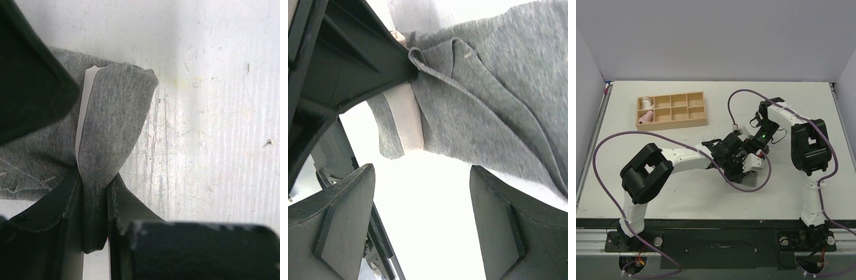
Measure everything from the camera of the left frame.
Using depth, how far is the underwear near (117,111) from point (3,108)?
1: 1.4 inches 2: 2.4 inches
2
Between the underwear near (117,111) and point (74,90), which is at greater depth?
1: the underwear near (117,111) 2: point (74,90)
1
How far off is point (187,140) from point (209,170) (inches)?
1.0 inches
